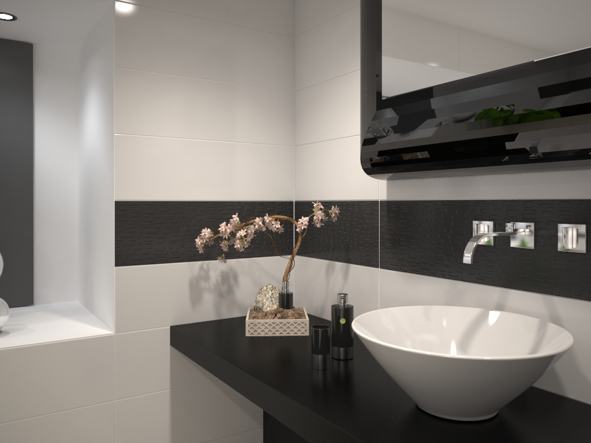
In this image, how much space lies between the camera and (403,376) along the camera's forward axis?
124cm

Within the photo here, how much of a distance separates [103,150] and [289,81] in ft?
3.19

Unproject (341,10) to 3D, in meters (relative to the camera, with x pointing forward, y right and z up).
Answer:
(2.30, 0.21, 0.87)

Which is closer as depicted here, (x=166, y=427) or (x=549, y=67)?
(x=549, y=67)

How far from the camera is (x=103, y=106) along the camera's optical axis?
2.31 meters

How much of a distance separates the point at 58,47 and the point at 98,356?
1701 millimetres

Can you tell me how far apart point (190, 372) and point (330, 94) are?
4.67ft

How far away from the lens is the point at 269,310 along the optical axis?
7.25 ft

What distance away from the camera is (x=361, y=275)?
7.17 feet

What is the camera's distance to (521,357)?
1.10 metres

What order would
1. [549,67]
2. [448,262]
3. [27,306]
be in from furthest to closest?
[27,306]
[448,262]
[549,67]

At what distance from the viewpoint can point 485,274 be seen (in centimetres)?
166

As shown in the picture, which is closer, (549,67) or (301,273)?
(549,67)

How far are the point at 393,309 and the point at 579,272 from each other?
1.76 ft

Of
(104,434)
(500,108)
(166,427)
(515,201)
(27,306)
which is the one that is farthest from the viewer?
(27,306)

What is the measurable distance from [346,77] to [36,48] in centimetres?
170

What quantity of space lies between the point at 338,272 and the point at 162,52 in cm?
126

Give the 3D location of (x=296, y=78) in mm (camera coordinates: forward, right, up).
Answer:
(2610, 7, 643)

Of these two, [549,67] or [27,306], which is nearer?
[549,67]

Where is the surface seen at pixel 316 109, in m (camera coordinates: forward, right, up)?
(2.46, 0.10, 0.46)

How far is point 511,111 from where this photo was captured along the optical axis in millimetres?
1315

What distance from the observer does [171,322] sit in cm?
228

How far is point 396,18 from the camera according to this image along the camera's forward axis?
164cm
